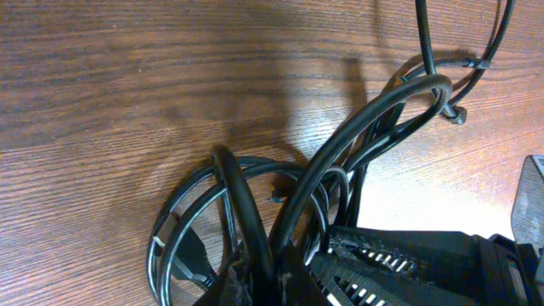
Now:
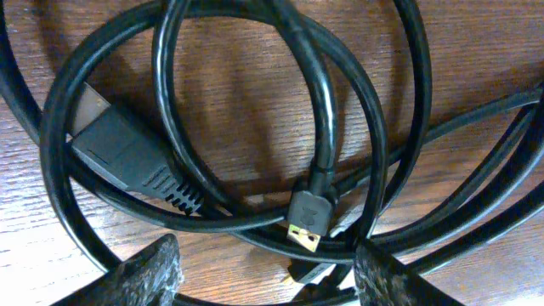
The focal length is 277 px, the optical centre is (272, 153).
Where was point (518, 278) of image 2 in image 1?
[398, 165]
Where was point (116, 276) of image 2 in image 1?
on the gripper
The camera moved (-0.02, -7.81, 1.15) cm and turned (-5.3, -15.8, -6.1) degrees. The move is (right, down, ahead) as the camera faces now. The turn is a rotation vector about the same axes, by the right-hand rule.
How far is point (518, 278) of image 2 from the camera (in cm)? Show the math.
Same point in image 1: (398, 165)
Lens distortion: small
Corrected for the turn = (398, 165) rotated by (5.3, 15.8, 6.1) degrees = (505, 160)
Shift in y = 160 − 278 = -118 px
Pixels from centre = 160 − 153 = 7 px
Depth = (focal length × move down − pixels from centre × move ahead) ÷ shift = (277 × (-7.81) − 7 × 1.15) ÷ (-118) = (-2163.37 − 8.05) ÷ (-118) = -2171.42 ÷ (-118) = 18.4 cm
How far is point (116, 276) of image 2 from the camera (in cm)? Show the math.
Same point in image 1: it moves with the camera, so can't triangulate
Estimated depth ≈ 6.2 cm
